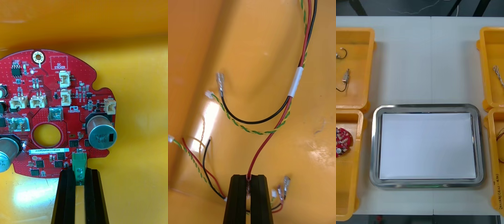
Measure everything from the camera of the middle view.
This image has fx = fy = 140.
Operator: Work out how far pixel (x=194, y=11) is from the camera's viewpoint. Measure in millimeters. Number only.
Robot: 84
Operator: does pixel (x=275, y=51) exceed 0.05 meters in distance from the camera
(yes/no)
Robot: Yes
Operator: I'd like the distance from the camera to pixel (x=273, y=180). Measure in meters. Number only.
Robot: 0.163
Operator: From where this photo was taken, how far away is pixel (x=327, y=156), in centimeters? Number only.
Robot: 14.7
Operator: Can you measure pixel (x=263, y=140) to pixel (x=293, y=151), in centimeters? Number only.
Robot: 3.5
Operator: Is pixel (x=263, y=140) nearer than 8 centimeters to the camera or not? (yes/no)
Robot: No
